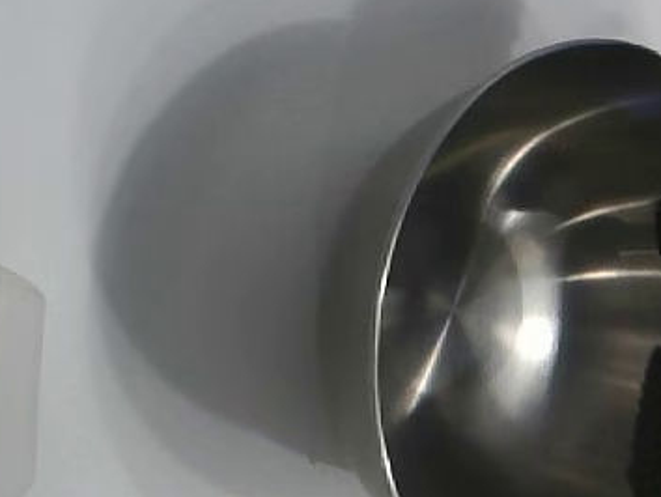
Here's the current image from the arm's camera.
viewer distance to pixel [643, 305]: 375 mm
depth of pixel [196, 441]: 349 mm
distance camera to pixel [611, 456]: 365 mm
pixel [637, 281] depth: 377 mm
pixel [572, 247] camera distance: 382 mm
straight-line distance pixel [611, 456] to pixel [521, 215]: 94 mm
